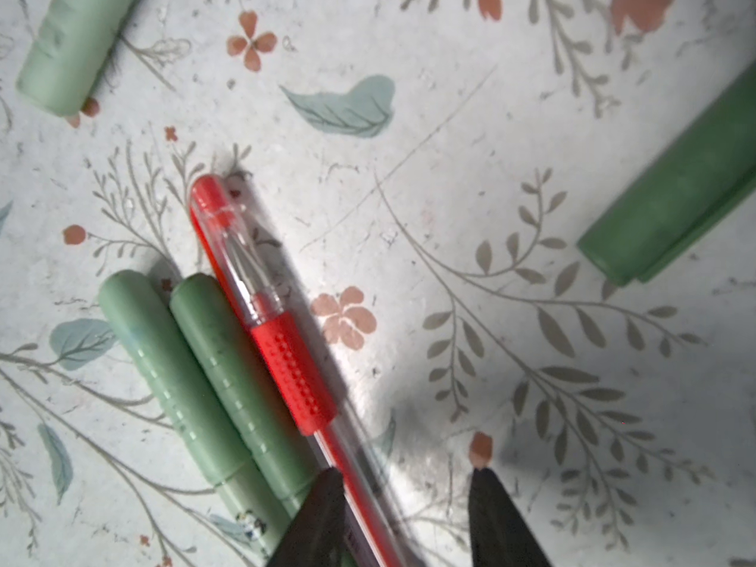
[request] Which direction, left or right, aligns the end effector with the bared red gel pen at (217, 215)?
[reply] Left, no doubt.
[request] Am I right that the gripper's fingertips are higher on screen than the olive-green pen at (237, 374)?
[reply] No.
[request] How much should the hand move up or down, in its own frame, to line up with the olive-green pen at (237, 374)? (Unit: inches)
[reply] You'd move 0.8 inches up.
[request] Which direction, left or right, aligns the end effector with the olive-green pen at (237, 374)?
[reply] Left, no doubt.
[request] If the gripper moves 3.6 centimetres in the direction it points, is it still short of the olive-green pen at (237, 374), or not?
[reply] No.
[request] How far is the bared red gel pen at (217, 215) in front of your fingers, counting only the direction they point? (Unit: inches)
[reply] About 1.2 inches, forward only.
